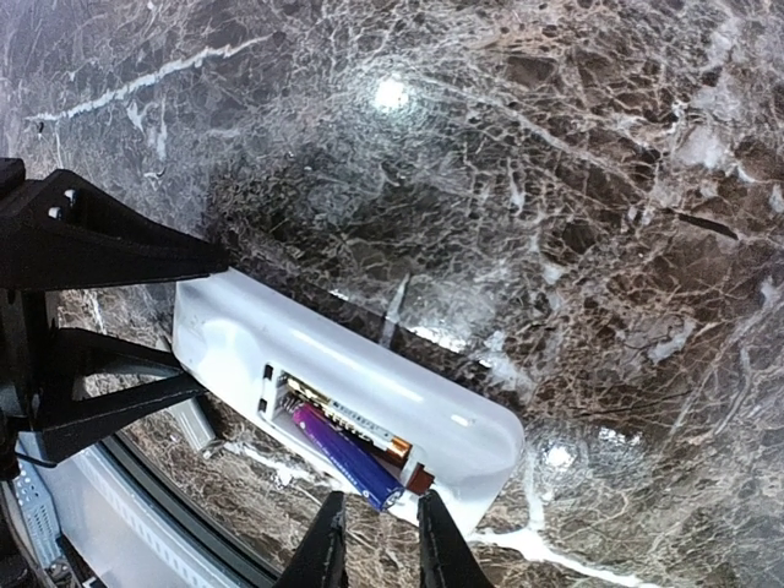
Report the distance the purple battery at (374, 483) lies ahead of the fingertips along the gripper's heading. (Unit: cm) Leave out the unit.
1.3
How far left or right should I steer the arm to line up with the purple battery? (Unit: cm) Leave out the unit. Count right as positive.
-0.2
